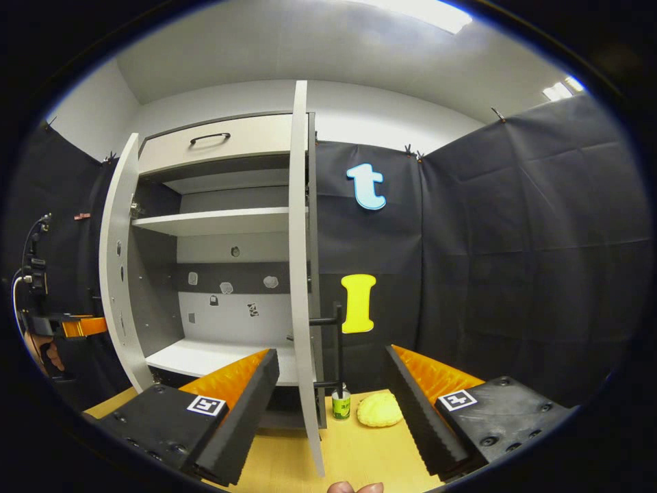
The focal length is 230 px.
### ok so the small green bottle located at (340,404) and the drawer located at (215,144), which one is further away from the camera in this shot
the small green bottle

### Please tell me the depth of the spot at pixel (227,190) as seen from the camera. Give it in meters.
0.765 meters

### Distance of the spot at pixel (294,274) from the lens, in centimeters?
20.7 centimeters

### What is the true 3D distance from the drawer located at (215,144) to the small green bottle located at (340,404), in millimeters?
1004 millimeters

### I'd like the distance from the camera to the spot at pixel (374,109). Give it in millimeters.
1331 millimeters

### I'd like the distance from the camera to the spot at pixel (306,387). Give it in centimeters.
19.5 centimeters

